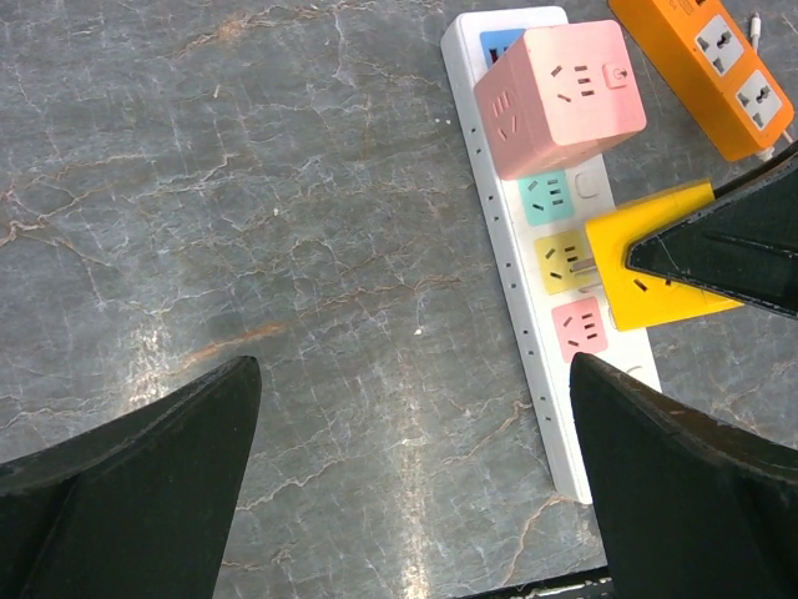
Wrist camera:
Which side, left or right, should the arm veer to deliberately nudge the orange power strip at (688, 36)?
=> right
If this photo were flipped left-to-right, would the white power strip at (515, 236) be to the left or right of the orange power strip at (688, 36)?
=> right
If the photo is cropped starting at the lower edge, would the orange power strip at (688, 36) be removed before the white power strip at (515, 236)?
=> no
